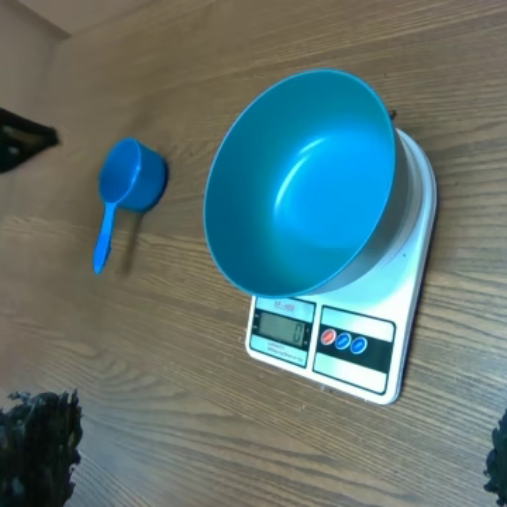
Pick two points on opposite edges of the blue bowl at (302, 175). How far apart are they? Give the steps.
Actual size ≈ 16.5 cm
Edges: (246, 290), (354, 76)
Size in the image = √((354 − 246)² + (290 − 76)²) = 240 px
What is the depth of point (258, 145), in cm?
38.2
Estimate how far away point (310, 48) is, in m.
0.48
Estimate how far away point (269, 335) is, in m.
0.41
